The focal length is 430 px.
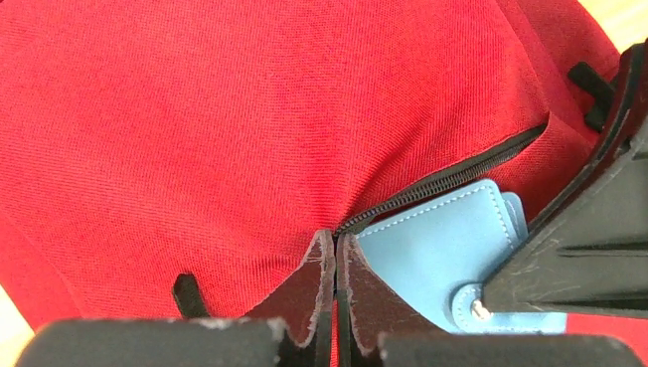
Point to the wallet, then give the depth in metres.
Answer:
[437,245], 0.182 metres

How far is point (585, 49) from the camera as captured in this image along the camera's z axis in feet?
0.758

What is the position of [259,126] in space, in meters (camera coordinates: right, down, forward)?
(-0.025, -0.022, 0.170)

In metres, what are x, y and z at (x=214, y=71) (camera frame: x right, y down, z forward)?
(-0.043, -0.044, 0.171)

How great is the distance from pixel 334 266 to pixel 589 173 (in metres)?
0.117

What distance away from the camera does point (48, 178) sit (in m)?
0.179

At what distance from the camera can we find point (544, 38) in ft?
0.753

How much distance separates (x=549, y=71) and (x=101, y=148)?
21.6 cm

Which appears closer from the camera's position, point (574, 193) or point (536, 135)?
point (574, 193)

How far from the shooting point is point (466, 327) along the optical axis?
0.177 meters

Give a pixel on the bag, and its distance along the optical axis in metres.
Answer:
[209, 94], 0.171 metres

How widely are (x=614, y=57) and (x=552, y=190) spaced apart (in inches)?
3.79

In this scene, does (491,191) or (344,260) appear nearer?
(344,260)

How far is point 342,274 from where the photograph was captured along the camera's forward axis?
4.10 inches

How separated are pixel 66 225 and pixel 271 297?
0.137 m

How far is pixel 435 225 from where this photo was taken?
182 millimetres

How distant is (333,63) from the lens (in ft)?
0.569

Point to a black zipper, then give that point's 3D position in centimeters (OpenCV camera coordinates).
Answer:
(448, 180), at (5.5, -0.1, 18.6)

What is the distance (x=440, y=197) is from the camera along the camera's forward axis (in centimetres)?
18.2

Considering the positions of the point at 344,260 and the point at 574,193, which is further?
the point at 574,193
